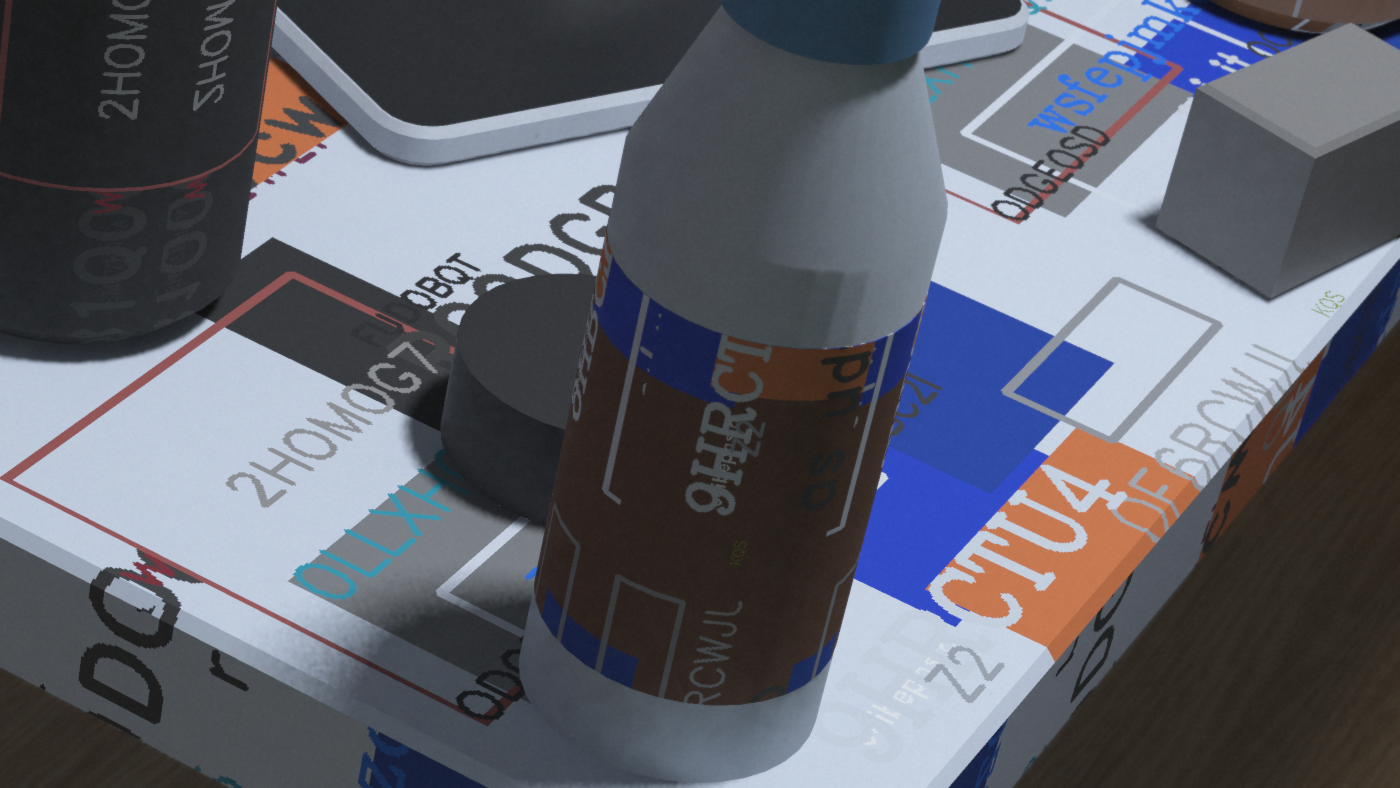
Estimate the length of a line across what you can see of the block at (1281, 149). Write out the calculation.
Real size ≈ 4.1 cm
Opposite edges: (1247, 66), (1331, 267)
Apparent size = √((1331 - 1247)² + (267 - 66)²) = 218 px
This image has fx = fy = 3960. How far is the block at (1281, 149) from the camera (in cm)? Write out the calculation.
Depth = focal length × real size / apparent size = 3960 × 4.1 / 218 = 74.5 cm
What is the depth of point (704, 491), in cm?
55.8
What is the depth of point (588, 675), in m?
0.583
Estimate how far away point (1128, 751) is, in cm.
175.8
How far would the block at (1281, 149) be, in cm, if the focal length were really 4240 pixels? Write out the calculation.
Depth = focal length × real size / apparent size = 4240 × 4.1 / 218 = 79.7 cm
